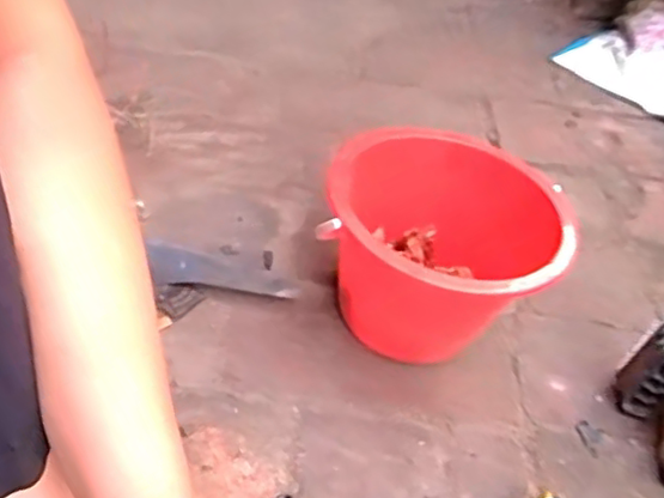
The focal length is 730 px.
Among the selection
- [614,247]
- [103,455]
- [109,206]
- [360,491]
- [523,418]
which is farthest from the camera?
[614,247]

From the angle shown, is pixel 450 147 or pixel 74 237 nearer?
pixel 74 237

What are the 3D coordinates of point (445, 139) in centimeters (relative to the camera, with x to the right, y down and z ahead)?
(9.2, -9.0, 64.0)

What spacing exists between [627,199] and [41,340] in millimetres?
708

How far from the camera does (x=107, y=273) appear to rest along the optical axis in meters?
0.29

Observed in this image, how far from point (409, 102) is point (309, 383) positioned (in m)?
0.44

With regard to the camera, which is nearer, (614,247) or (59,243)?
(59,243)

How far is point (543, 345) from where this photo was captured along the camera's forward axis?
65.8 cm

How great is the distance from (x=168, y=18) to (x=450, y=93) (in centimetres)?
36.3

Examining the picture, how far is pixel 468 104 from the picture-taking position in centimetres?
91.9

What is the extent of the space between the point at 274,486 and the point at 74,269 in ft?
0.96

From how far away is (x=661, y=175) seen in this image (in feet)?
2.87

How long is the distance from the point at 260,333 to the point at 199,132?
286mm

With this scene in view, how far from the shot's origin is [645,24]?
100.1 centimetres

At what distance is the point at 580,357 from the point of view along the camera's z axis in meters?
0.65

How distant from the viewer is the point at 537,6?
3.693ft

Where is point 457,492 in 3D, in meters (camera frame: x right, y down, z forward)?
(0.090, 0.177, 0.536)

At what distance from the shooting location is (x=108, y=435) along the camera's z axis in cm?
27.0

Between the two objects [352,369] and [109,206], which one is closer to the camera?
[109,206]

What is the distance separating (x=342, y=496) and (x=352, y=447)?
41 millimetres

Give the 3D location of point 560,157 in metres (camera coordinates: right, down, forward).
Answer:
(0.251, -0.100, 0.872)

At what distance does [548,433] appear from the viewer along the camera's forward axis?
0.59 meters

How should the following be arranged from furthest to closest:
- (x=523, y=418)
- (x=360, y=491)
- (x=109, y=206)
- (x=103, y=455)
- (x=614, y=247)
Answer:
(x=614, y=247) > (x=523, y=418) > (x=360, y=491) > (x=109, y=206) > (x=103, y=455)
